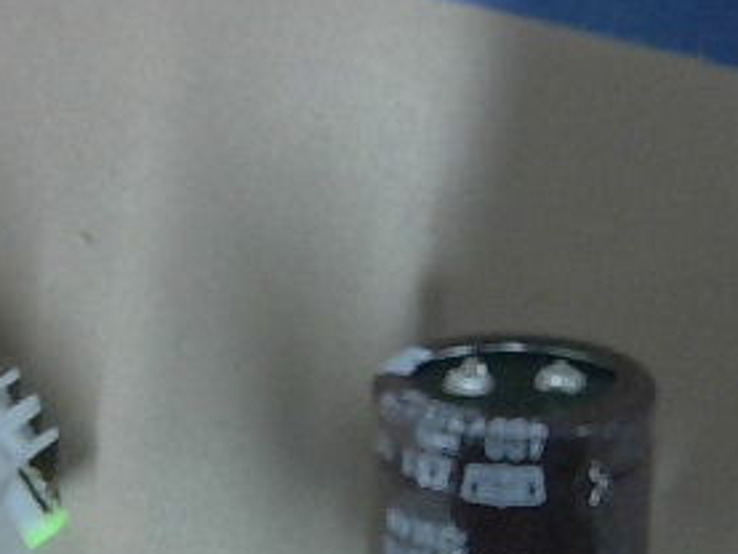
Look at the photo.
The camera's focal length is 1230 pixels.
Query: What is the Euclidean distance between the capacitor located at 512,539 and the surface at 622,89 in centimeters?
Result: 5.7 centimetres.
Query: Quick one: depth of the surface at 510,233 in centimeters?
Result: 15.5 centimetres.
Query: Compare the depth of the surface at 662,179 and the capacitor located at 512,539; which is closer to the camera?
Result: The capacitor located at 512,539.
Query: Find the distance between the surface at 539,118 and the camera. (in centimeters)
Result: 15.1 centimetres.
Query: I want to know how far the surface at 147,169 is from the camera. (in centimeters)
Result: 16.2 centimetres.
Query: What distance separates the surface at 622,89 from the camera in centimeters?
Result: 14.8 centimetres.
